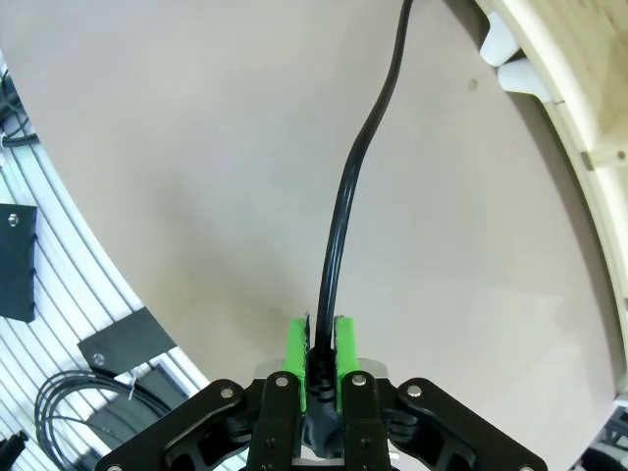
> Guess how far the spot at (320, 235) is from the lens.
11.0 in
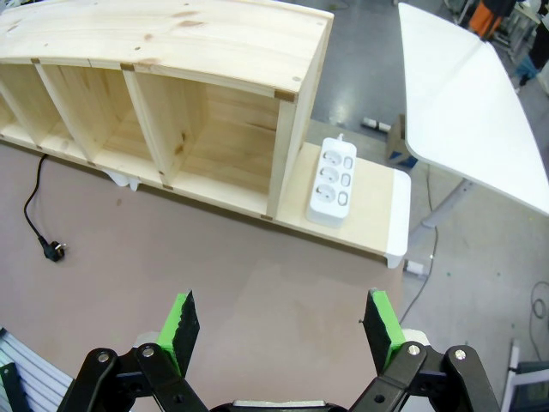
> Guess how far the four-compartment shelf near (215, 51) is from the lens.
12.3 in
